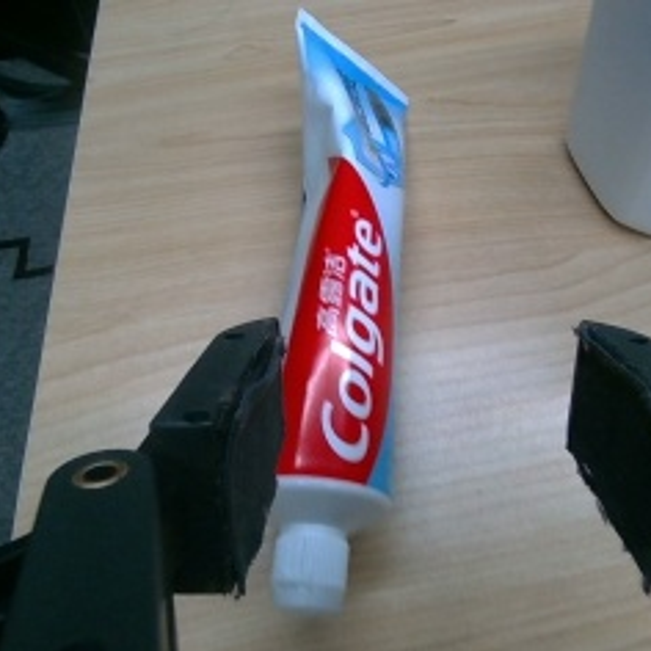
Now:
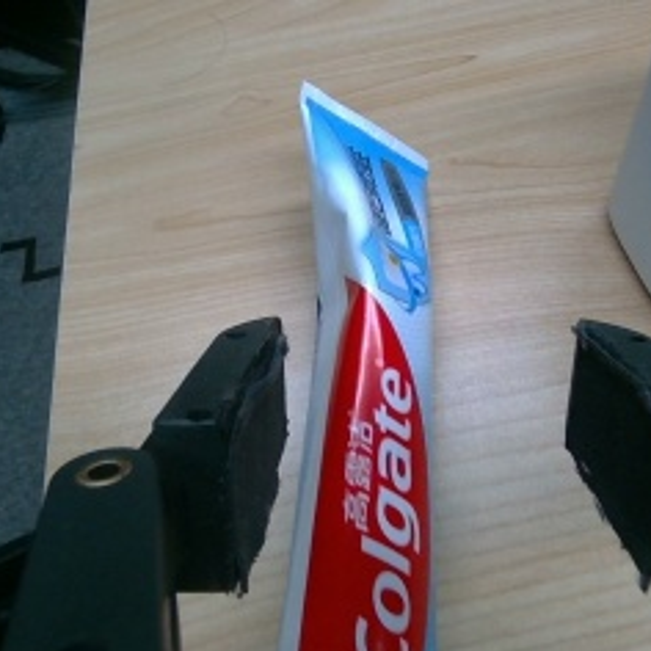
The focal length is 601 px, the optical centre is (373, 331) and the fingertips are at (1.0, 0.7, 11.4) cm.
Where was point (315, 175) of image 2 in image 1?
[306, 82]
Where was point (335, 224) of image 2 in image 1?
[321, 117]
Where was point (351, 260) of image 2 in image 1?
[334, 139]
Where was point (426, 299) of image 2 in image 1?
[399, 184]
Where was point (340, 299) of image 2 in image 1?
[323, 178]
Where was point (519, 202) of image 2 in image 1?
[488, 132]
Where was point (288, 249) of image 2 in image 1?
[278, 163]
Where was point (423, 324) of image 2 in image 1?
[395, 200]
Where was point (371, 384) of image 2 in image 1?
[345, 228]
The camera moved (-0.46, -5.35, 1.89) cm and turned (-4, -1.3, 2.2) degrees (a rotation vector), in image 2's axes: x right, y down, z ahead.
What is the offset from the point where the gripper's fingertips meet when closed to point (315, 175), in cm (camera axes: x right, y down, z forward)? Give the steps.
In image 1: (306, 82)
Lens distortion: small
Without the rotation = (306, 82) rotated by (4, 1.3, -2.2) degrees = (307, 35)
Shift in y = 35 − 175 = -140 px
Pixels from centre = 35 − 331 = -296 px
Depth = (focal length × move down − pixels from centre × move ahead) ÷ shift = (601 × (-5.35) − (-296) × 1.89) ÷ (-140) = (-3215.35 − (-559.44)) ÷ (-140) = -2655.91 ÷ (-140) = 19.0 cm
Right of the camera = (x − centre x) × depth ÷ focal length = (315 − 373) × 19.0 ÷ 601 = -1.8 cm
Down from the camera = (y − centre y) × depth ÷ focal length = (175 − 331) × 19.0 ÷ 601 = -4.9 cm
Offset = (right, down, depth) − fingertips = (-1.8, -4.9, 19.0) − (1.0, 0.7, 11.4) = (-2.8, -5.6, 7.6) cm
Between the fingers? no
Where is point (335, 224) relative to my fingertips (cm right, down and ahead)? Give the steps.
In image 1: (321, 117)
Lens distortion: small
Without the rotation = (321, 117) rotated by (4, 1.3, -2.2) degrees = (324, 71)
Shift in y = 71 − 224 = -153 px
Pixels from centre = 71 − 331 = -260 px
Depth = (focal length × move down − pixels from centre × move ahead) ÷ shift = (601 × (-5.35) − (-260) × 1.89) ÷ (-153) = (-3215.35 − (-491.4)) ÷ (-153) = -2723.95 ÷ (-153) = 17.8 cm
Right of the camera = (x − centre x) × depth ÷ focal length = (335 − 373) × 17.8 ÷ 601 = -1.1 cm
Down from the camera = (y − centre y) × depth ÷ focal length = (224 − 331) × 17.8 ÷ 601 = -3.2 cm
Offset = (right, down, depth) − fingertips = (-1.1, -3.2, 17.8) − (1.0, 0.7, 11.4) = (-2.1, -3.9, 6.4) cm
Between the fingers? no
